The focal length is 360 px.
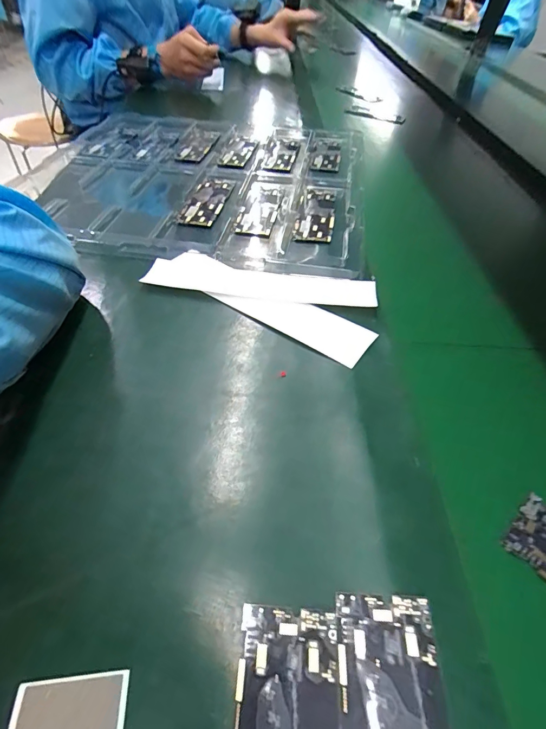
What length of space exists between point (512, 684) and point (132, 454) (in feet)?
0.753

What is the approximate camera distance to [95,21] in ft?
2.321

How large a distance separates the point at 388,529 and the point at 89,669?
0.525 feet

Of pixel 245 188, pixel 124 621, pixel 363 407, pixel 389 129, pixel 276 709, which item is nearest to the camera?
pixel 276 709

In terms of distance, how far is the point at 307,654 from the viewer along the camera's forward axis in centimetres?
16.8

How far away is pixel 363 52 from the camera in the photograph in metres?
1.326

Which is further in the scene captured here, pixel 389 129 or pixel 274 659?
pixel 389 129

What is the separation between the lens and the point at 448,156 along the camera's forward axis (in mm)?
777

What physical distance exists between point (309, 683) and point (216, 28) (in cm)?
139.7

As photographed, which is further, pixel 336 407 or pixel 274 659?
pixel 336 407

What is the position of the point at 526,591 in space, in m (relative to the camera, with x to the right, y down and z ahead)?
(0.136, 0.122, 0.196)

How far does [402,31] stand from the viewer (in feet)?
5.564

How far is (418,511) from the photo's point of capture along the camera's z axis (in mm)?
213

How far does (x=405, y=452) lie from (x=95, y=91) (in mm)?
963

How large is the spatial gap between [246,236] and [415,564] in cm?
34.4

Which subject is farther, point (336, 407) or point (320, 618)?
point (336, 407)

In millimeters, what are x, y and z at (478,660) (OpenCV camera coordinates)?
(95, 137, 169)

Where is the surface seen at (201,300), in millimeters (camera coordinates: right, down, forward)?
(-66, -59, 336)

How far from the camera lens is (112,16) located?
716 mm

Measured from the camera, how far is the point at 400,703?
0.514ft

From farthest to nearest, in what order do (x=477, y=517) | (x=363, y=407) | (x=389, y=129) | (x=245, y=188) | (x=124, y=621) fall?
(x=389, y=129) → (x=245, y=188) → (x=363, y=407) → (x=477, y=517) → (x=124, y=621)

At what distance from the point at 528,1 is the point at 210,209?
234.3cm

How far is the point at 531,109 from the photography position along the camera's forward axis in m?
0.832
